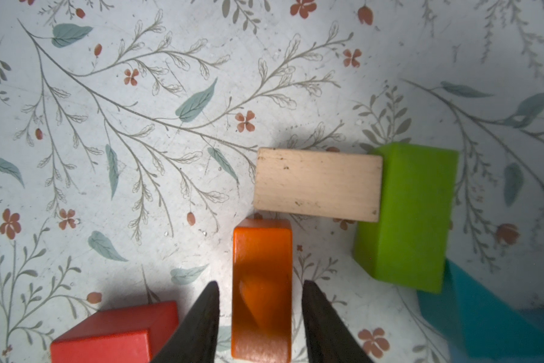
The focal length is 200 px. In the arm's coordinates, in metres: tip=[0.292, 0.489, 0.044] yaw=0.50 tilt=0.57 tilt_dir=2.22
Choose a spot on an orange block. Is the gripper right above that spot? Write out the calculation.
Orange block: pixel (261, 248)
Going straight down, the gripper lands at: (264, 292)
Gap right in the image ~ -0.002 m
Gap up in the image ~ 0.019 m
Image right, in the arm's axes = (cos(yaw), sin(yaw)) = (cos(0.50), sin(0.50)) = (0.878, 0.479)
Image up, in the arm's axes = (-sin(yaw), cos(yaw)) = (-0.479, 0.878)
Move = gap right * image right + gap up * image up = -0.002 * (0.878, 0.479) + 0.019 * (-0.479, 0.878) = (-0.011, 0.016) m
Target = tip + move = (0.292, 0.489) + (-0.011, 0.016) = (0.281, 0.505) m
Length of the move = sqrt((-0.011)**2 + 0.016**2) = 0.019 m
Lined up (within 0.02 m)? 0.019 < 0.02, so yes
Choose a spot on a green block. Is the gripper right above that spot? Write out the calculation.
Green block: pixel (405, 216)
Going straight down, the gripper lands at: (264, 292)
Gap right in the image ~ 0.064 m
Gap up in the image ~ 0.034 m
Image right, in the arm's axes = (cos(yaw), sin(yaw)) = (cos(0.50), sin(0.50)) = (0.878, 0.479)
Image up, in the arm's axes = (-sin(yaw), cos(yaw)) = (-0.479, 0.878)
Move = gap right * image right + gap up * image up = 0.064 * (0.878, 0.479) + 0.034 * (-0.479, 0.878) = (0.040, 0.061) m
Target = tip + move = (0.292, 0.489) + (0.040, 0.061) = (0.332, 0.550) m
Length of the move = sqrt(0.040**2 + 0.061**2) = 0.073 m
Lined up (within 0.02 m)? 0.073 >= 0.02, so no
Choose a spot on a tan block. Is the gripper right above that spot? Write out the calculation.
Tan block: pixel (317, 183)
Going straight down, the gripper lands at: (264, 292)
Gap right in the image ~ 0.025 m
Gap up in the image ~ 0.049 m
Image right, in the arm's axes = (cos(yaw), sin(yaw)) = (cos(0.50), sin(0.50)) = (0.878, 0.479)
Image up, in the arm's axes = (-sin(yaw), cos(yaw)) = (-0.479, 0.878)
Move = gap right * image right + gap up * image up = 0.025 * (0.878, 0.479) + 0.049 * (-0.479, 0.878) = (-0.002, 0.055) m
Target = tip + move = (0.292, 0.489) + (-0.002, 0.055) = (0.290, 0.544) m
Length of the move = sqrt((-0.002)**2 + 0.055**2) = 0.055 m
Lined up (within 0.02 m)? 0.055 >= 0.02, so no
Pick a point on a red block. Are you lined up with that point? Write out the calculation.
Red block: pixel (117, 333)
Going straight down, the gripper lands at: (264, 292)
Gap right in the image ~ -0.077 m
Gap up in the image ~ -0.024 m
Image right, in the arm's axes = (cos(yaw), sin(yaw)) = (cos(0.50), sin(0.50)) = (0.878, 0.479)
Image up, in the arm's axes = (-sin(yaw), cos(yaw)) = (-0.479, 0.878)
Move = gap right * image right + gap up * image up = -0.077 * (0.878, 0.479) + (-0.024) * (-0.479, 0.878) = (-0.056, -0.058) m
Target = tip + move = (0.292, 0.489) + (-0.056, -0.058) = (0.236, 0.431) m
Length of the move = sqrt((-0.056)**2 + (-0.058)**2) = 0.081 m
Lined up (within 0.02 m)? 0.081 >= 0.02, so no
